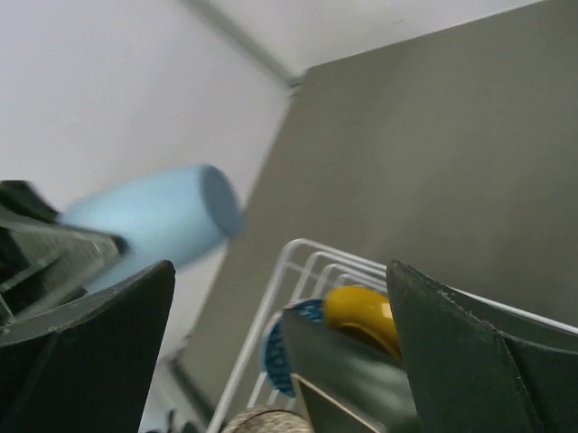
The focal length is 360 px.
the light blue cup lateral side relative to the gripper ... left
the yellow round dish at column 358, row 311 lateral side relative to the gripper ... right
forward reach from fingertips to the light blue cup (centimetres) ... 5.3
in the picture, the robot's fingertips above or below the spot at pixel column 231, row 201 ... below
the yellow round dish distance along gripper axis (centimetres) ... 5.4
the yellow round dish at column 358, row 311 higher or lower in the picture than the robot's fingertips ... lower
